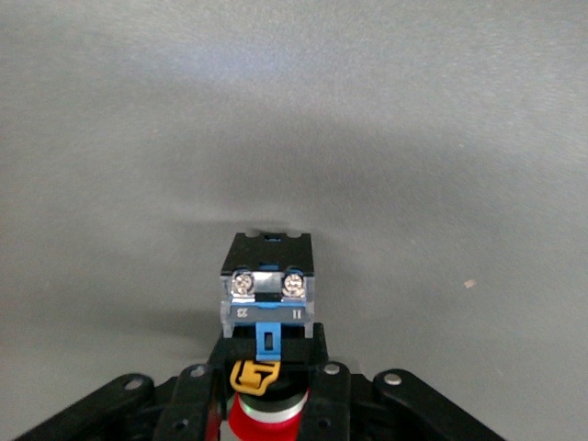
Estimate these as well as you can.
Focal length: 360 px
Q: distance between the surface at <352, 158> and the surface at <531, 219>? 8.2 centimetres or so.
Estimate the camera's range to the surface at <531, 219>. It's about 14.9 centimetres away.
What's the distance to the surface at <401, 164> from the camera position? 14.0 centimetres from the camera.
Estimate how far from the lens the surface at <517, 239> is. The surface at <517, 239> sits about 15.3 centimetres away.
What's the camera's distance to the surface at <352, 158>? It's roughly 13.9 centimetres from the lens.
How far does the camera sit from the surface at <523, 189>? Roughly 14.4 centimetres.
